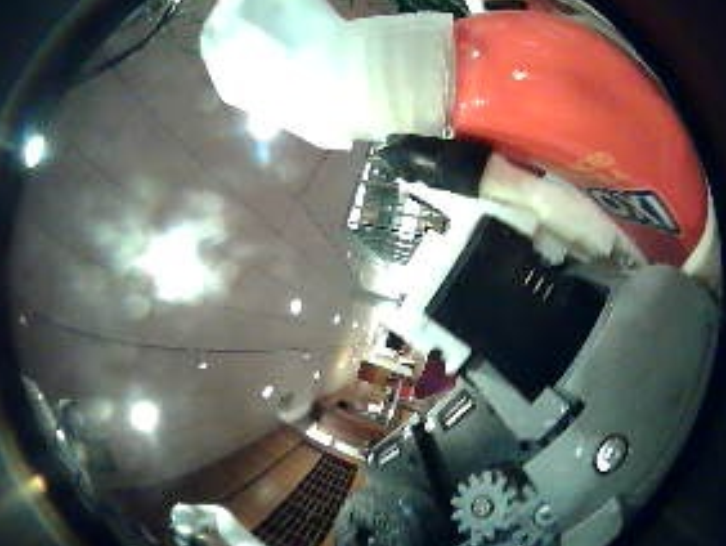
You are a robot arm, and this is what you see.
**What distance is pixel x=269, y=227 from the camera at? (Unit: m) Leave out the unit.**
2.572

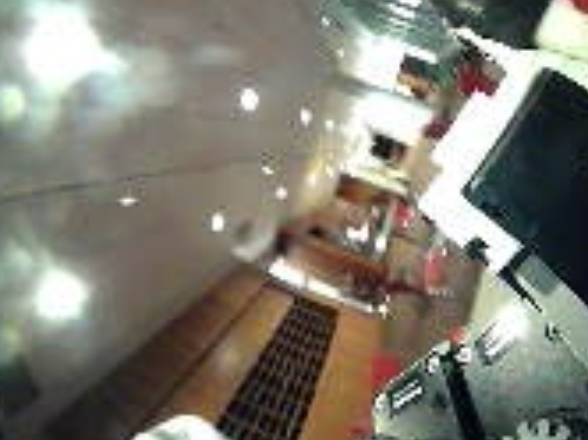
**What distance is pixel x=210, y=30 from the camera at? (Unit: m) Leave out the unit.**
2.249

